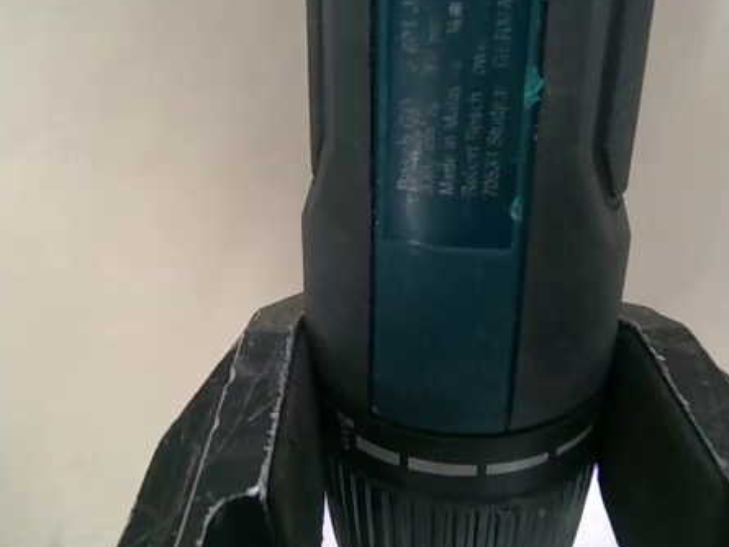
Question: Say how far the electric screwdriver @ column 480, row 95 is from the spot at column 405, row 133.
Answer: About 0.8 centimeters.

Question: What's the depth to the electric screwdriver @ column 480, row 95?
Answer: 5.9 centimeters or so.

Question: How distant is the spot at column 331, row 205 from the spot at column 308, row 446?
Answer: Straight line: 2.9 centimeters.

Question: Tell me the distance from the viewpoint to the spot at column 434, row 449.
Answer: The camera is 7.4 centimeters from the spot at column 434, row 449.

